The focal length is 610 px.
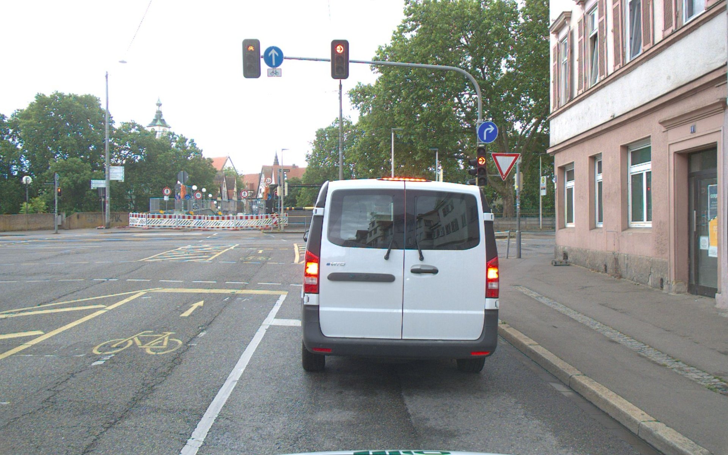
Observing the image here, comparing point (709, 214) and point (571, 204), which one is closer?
point (709, 214)

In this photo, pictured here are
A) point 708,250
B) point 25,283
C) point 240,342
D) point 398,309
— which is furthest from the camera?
point 25,283

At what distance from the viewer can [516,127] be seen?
4440cm

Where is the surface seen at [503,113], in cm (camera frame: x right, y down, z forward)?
(941, -742, 4325)

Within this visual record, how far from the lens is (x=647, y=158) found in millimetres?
13363

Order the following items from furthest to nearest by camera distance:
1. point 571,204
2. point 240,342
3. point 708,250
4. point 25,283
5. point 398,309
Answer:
point 571,204 > point 25,283 > point 708,250 > point 240,342 > point 398,309

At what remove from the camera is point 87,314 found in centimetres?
931

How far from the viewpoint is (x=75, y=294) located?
11132mm

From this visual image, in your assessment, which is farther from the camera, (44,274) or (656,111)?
(44,274)

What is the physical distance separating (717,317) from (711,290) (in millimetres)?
1760

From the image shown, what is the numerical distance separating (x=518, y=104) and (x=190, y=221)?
25314 millimetres

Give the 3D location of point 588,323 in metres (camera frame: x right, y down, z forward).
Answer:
(3.11, 1.36, 8.72)

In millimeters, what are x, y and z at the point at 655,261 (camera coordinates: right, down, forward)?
(5750, 728, 12350)

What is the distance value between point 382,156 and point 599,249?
3001 centimetres

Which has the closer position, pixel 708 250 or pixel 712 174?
pixel 712 174

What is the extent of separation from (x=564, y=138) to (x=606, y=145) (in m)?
3.33

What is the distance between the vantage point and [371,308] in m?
5.45

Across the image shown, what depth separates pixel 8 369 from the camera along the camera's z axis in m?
6.10

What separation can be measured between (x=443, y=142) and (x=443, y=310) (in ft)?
123

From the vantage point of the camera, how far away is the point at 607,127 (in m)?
14.7

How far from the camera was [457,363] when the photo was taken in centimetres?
622

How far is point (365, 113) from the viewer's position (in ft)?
146

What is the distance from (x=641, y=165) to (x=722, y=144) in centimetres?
356
